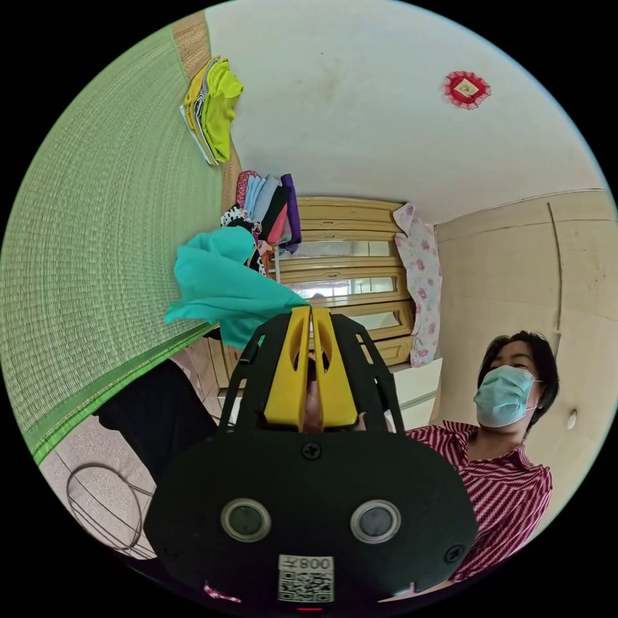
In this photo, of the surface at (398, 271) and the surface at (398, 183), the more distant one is the surface at (398, 271).
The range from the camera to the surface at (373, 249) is 1.6 meters.
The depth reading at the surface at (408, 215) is 1.5 meters.
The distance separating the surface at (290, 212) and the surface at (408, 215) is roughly 1.2 meters.
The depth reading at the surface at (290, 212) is 1.1 meters.
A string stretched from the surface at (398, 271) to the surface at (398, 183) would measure 0.8 meters.
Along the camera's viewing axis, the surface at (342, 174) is 1.1 meters out.
